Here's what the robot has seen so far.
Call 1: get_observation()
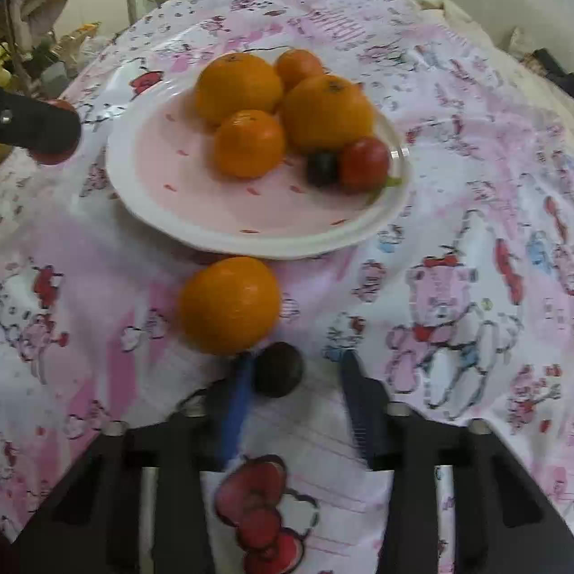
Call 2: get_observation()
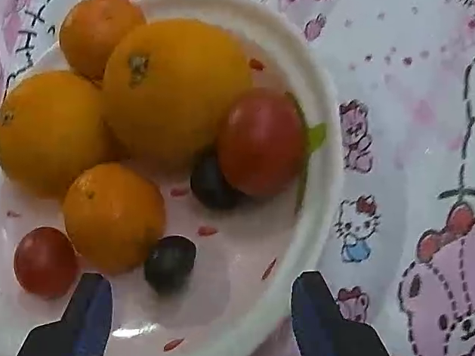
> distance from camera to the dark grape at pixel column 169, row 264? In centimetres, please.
17.4
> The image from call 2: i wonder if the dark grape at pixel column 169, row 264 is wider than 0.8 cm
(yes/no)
Yes.
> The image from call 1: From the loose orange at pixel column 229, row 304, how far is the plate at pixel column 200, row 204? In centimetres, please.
7.8
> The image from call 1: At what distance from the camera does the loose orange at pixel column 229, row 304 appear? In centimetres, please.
9.6
